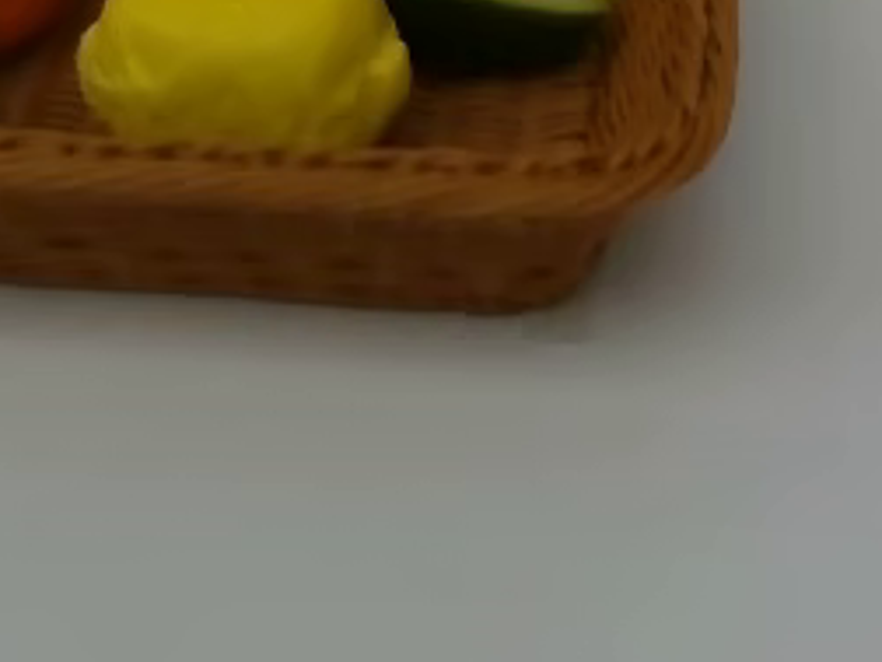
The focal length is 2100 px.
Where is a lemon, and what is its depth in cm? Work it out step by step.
Pixel: (236, 36)
Endpoints: (82, 38), (400, 38)
Span in pixels = 400 − 82 = 318 px
Physical span ≈ 8.3 cm
Depth = focal length × physical span ÷ span in pixels = 2100 × 8.3 ÷ 318 = 54.8 cm
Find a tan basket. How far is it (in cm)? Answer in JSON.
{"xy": [488, 208], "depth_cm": 48.9}
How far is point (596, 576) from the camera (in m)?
0.490
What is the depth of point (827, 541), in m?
0.492
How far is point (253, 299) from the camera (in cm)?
56.3
